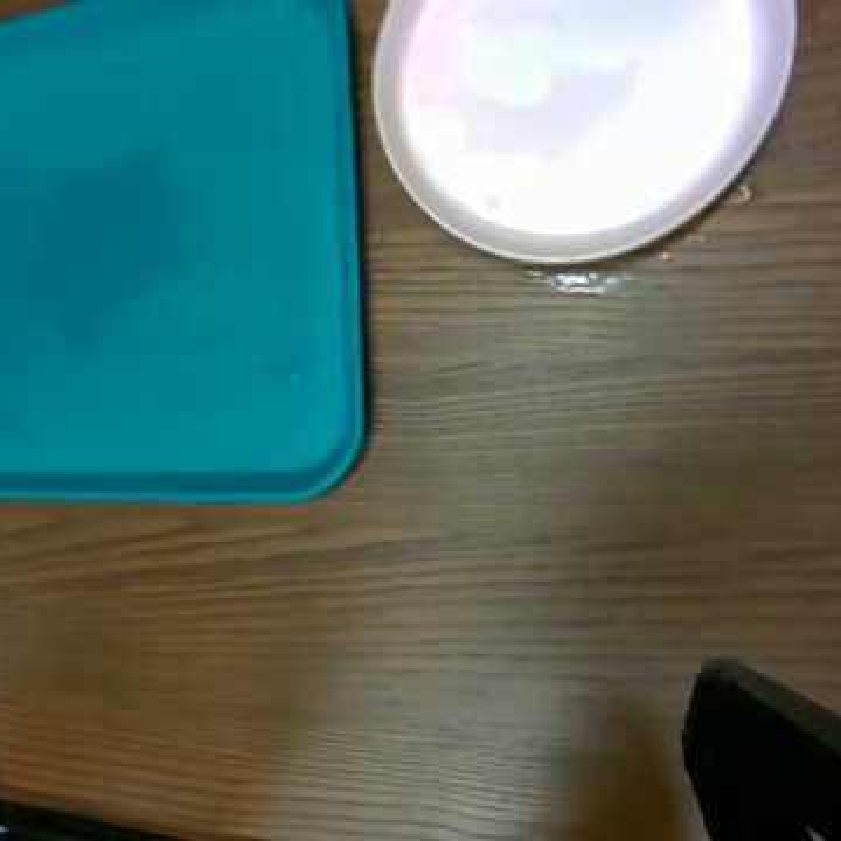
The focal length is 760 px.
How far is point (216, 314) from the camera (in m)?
0.448
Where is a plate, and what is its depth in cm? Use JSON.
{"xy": [585, 106], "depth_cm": 36.4}
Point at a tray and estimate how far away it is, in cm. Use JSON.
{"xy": [85, 258], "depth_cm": 47.9}
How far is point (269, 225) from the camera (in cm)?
43.3
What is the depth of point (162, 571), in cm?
47.3
